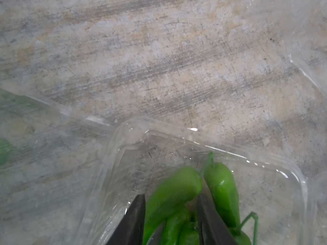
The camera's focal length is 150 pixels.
Exercise: find the lateral displacement from the fingertips to the open container at (228,153). Tell me briefly.
5.6 cm to the right, approximately.

fingertips to the open container at (228,153), forward component along the gripper's axis only? Tell me briefly.
5.9 cm or so.

